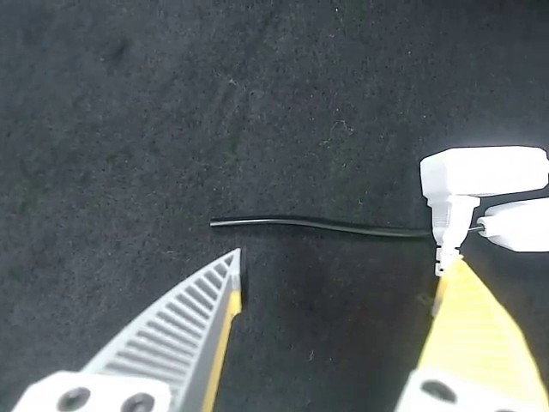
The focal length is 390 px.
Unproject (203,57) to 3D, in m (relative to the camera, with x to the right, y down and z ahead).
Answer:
(-0.028, -0.066, 0.180)

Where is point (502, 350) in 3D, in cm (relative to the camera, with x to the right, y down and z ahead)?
(5.0, 3.2, 8.3)

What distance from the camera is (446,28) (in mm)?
204

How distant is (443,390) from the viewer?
0.226ft

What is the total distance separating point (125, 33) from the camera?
0.175m

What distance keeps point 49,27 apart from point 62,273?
0.346ft

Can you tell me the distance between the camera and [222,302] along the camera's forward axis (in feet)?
0.353

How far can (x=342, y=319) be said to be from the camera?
179 mm

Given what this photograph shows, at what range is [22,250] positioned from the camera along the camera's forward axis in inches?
6.25

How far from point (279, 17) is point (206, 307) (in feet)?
0.481

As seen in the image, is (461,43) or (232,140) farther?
(461,43)

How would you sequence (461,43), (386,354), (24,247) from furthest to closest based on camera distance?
(461,43) > (386,354) > (24,247)

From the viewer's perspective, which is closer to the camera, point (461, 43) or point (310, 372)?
point (310, 372)

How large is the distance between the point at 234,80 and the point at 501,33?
5.84 inches

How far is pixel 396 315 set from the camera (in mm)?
184

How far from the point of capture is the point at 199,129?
0.176 m

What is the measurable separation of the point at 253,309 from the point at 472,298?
94mm

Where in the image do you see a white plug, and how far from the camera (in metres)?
(479, 176), 0.170 metres
